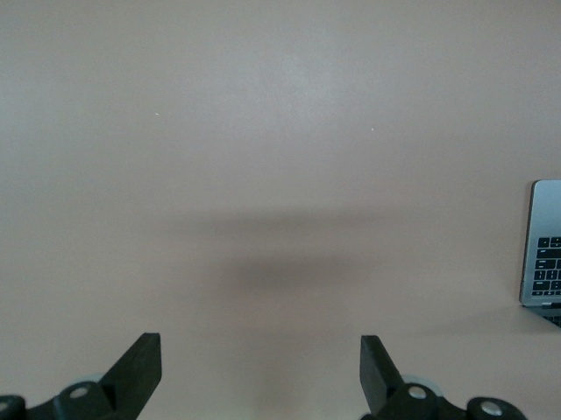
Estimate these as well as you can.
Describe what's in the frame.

A mostly bare, pale surface with soft shadows, two dark gripper fingers at the bottom and part of a laptop at the right edge.

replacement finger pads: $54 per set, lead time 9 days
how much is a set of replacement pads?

A set costs $54.

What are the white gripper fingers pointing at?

The fingers are black, and point at bare surface.

Depth reading at the surface at (12, 154), in mm? Number only.

529

Relative to the camera, is the surface at (498, 90) nearer than the surface at (217, 317)? (Y/N)

Y.

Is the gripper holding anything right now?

No, there's nothing between the fingers.

Tell me the distance from the viewpoint to the laptop at (548, 254). [mm] Number only.

538

From this vantage point, how far off is the surface at (18, 232), in mm? Number only.

555

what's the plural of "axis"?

Axes

